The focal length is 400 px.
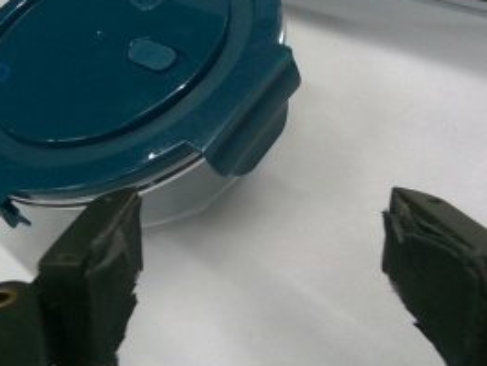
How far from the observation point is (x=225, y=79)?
13.7cm

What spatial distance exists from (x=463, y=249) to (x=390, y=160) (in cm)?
11.9

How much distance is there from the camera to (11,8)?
0.19 meters

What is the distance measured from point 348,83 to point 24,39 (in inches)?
6.23

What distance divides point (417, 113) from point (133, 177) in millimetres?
142

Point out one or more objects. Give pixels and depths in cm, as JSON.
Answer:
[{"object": "container", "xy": [116, 74], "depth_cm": 14.9}]

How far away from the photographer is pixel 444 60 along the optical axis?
0.21 meters

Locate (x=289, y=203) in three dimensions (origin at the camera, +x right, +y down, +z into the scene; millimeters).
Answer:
(21, 9, 186)

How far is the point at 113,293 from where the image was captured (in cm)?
7.6

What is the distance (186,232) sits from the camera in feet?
0.62

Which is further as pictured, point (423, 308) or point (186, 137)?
point (186, 137)

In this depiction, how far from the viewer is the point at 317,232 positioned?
0.578 ft

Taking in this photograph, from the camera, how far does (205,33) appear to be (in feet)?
0.49

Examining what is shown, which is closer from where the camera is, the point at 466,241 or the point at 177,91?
the point at 466,241

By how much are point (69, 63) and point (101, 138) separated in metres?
0.04

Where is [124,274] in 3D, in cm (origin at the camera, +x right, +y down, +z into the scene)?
(-2.5, 1.9, 8.3)

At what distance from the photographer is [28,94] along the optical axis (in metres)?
0.15
